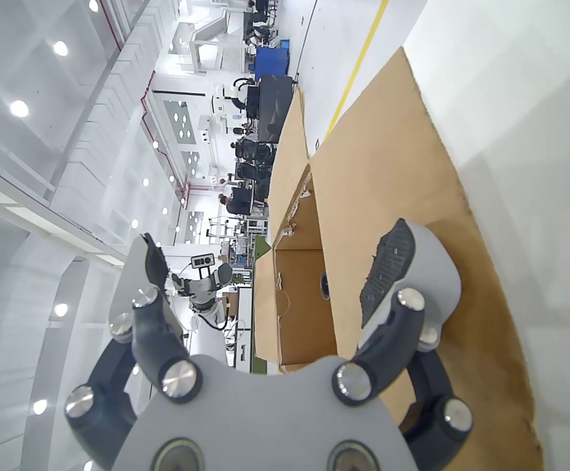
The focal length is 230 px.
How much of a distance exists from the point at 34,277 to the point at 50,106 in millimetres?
2871

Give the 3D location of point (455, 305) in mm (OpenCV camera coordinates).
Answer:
(58, 24, 79)

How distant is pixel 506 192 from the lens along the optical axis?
19.4 cm

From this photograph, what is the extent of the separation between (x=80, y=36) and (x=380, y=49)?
17.930 ft

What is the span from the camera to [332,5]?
83.49 inches

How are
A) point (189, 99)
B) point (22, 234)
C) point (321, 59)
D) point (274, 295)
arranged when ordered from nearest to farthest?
1. point (274, 295)
2. point (321, 59)
3. point (22, 234)
4. point (189, 99)

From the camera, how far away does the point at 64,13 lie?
119.49 inches

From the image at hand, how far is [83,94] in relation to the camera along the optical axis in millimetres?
3890

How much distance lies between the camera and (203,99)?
233.11 inches

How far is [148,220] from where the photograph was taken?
19.830ft

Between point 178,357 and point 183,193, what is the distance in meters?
7.976

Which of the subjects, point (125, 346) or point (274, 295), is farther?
point (274, 295)

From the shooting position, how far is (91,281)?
4.463m

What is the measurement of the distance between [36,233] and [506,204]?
5219 millimetres

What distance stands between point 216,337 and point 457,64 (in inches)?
28.59

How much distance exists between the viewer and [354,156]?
0.549 ft

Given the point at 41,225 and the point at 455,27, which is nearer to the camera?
the point at 455,27

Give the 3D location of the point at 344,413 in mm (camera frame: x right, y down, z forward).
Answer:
(14, 42, 54)

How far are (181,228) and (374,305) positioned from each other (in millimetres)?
7699

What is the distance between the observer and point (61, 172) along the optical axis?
3.576 meters

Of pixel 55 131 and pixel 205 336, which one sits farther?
pixel 55 131

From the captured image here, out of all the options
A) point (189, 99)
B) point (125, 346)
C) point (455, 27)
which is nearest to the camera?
point (125, 346)

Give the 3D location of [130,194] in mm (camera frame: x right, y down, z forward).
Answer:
(-3777, -978, 5264)
